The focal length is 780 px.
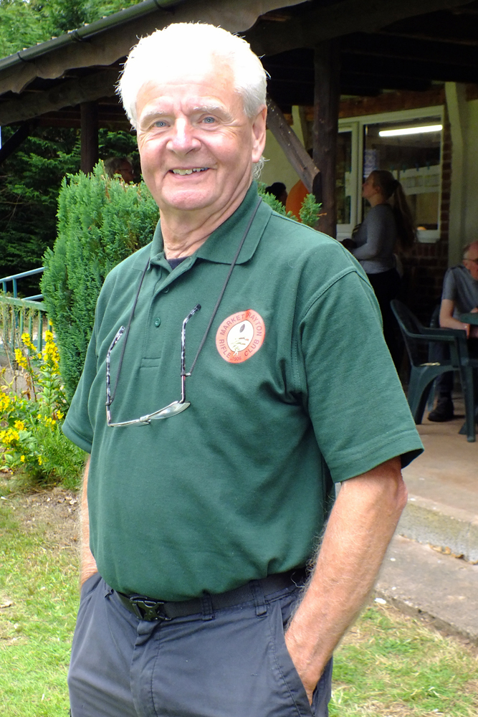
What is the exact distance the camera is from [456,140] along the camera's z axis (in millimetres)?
7793

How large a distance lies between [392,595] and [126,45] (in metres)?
4.00

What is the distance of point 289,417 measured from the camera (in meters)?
1.39

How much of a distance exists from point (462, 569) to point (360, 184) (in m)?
6.34

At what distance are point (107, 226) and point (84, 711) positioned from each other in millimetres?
3392

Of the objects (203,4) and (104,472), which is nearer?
(104,472)

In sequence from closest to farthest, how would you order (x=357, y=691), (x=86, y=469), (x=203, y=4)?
1. (x=86, y=469)
2. (x=357, y=691)
3. (x=203, y=4)

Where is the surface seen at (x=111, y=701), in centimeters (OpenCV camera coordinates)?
(-26, 69, 158)

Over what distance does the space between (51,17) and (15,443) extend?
1636 centimetres

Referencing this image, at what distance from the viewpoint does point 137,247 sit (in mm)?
4648

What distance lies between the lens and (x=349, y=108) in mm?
9273

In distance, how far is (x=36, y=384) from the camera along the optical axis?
19.4 feet

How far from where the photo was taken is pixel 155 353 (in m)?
1.51

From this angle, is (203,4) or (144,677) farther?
(203,4)

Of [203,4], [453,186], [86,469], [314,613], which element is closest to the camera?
[314,613]

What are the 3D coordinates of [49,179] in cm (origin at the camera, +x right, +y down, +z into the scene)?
(-438, -413, 1800)

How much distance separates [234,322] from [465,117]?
23.4 ft

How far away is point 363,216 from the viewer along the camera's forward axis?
934cm

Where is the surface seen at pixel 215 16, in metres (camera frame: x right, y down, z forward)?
(-0.14, -2.00, 4.57)

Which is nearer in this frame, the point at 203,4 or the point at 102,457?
the point at 102,457

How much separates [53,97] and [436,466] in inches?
219

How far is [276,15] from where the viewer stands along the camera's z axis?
4668 mm

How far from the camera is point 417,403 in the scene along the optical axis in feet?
18.8
